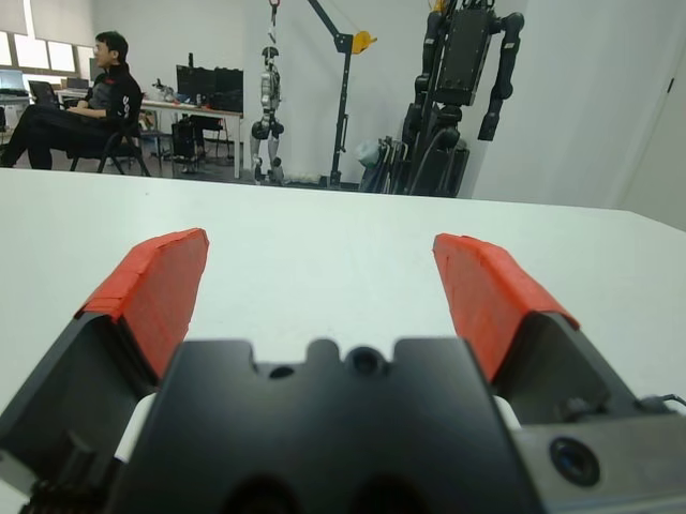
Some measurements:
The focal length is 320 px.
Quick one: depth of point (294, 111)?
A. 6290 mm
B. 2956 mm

B.

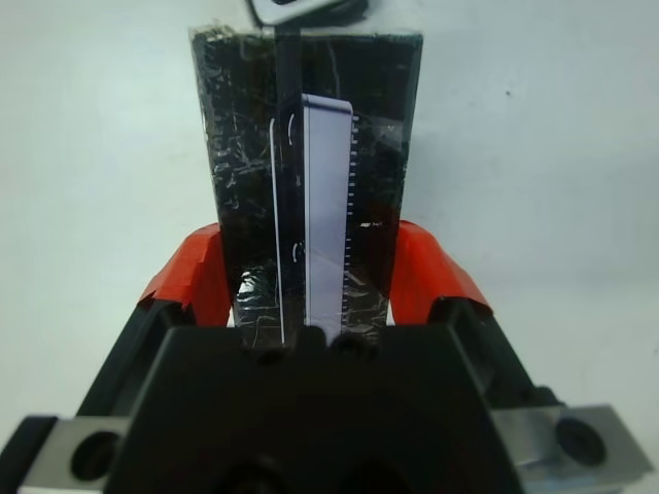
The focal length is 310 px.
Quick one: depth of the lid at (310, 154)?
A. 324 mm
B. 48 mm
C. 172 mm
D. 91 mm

D.

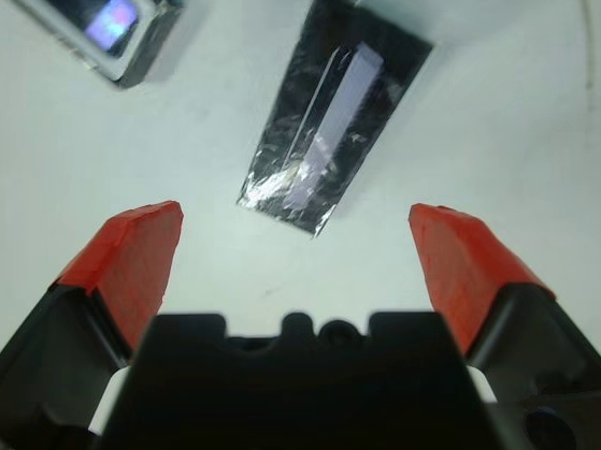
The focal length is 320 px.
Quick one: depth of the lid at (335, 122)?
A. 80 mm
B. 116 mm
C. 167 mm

C.

